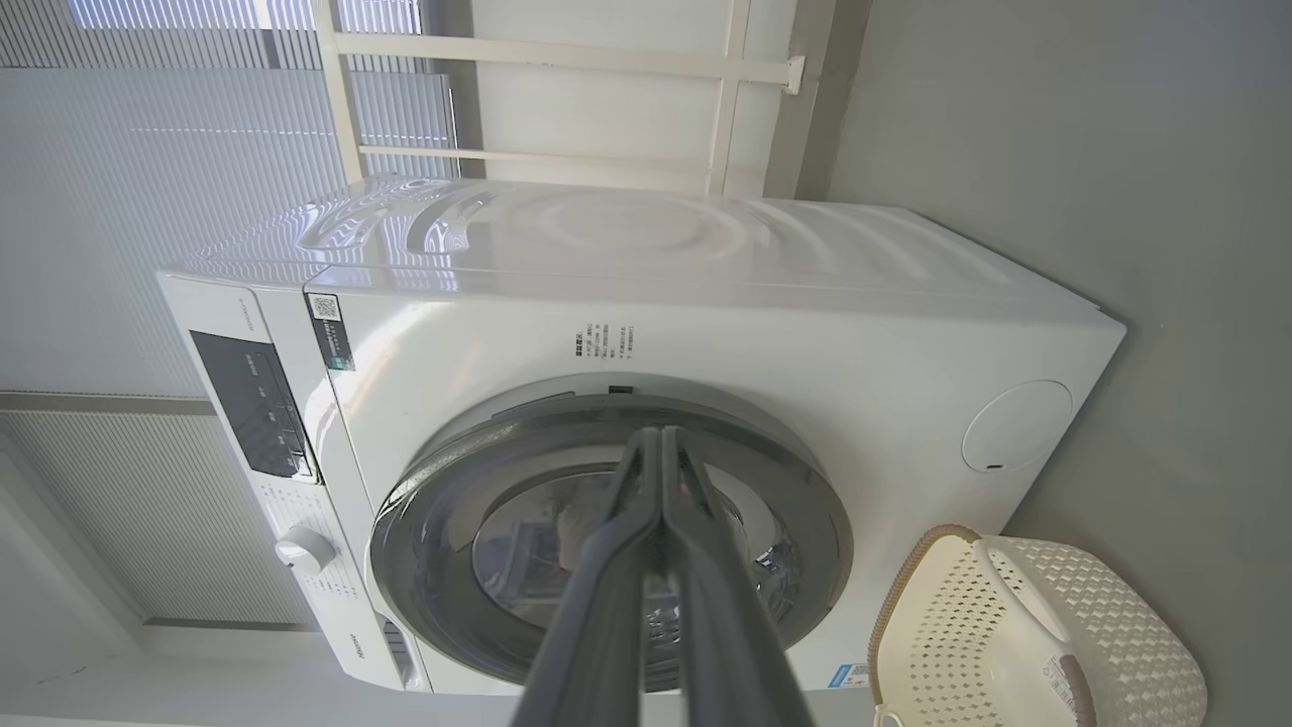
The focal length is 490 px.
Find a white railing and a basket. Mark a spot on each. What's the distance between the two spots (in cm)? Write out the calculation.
White railing: at (729, 67), depth ≈ 92.5 cm
Basket: at (993, 647), depth ≈ 53.4 cm
Offset across the image ≈ 91.1 cm
Depth offset = 92.5 − 53.4 = 39.1 cm
Straight-line distance = √(offset across the image² + depth offset²) = √(91.1² + 39.1²) = 99.1 cm
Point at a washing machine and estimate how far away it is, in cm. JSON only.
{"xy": [446, 331], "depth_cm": 36.9}
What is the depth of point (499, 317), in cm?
36.4
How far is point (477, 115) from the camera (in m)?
0.96
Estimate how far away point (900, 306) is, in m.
0.39
